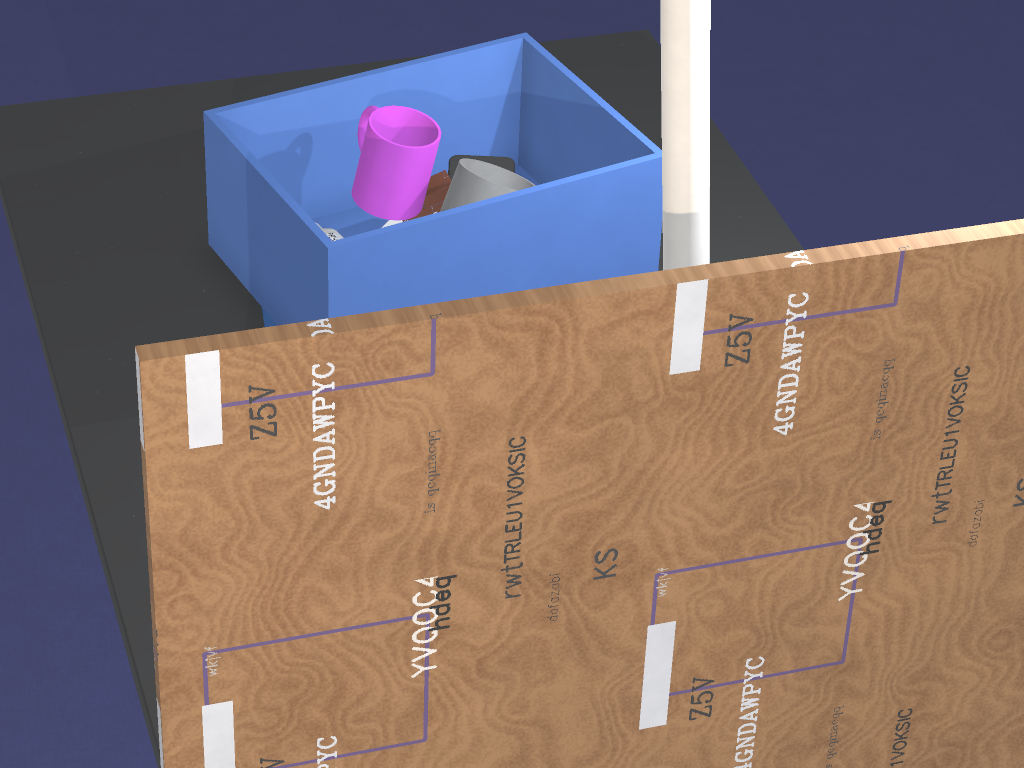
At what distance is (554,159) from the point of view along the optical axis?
2986 millimetres

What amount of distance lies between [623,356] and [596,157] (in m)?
0.885

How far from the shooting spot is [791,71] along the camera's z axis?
4.566m

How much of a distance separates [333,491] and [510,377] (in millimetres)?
164

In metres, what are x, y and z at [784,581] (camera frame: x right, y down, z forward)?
(0.232, 0.168, 2.238)

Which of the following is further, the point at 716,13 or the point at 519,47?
the point at 716,13

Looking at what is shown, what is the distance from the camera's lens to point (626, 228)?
2.803m

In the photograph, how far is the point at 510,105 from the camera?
3.017 metres

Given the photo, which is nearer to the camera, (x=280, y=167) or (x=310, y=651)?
(x=310, y=651)

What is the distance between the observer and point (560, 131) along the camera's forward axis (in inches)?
116.32

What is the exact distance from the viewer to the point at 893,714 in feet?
7.806

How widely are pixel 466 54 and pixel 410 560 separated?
98.9cm

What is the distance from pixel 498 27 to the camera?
4659 mm

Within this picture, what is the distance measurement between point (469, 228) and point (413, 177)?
0.431 ft

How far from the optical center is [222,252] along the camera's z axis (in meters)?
2.884

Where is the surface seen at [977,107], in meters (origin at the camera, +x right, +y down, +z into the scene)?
(0.796, -0.473, 4.487)

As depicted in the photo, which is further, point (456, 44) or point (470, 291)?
point (456, 44)
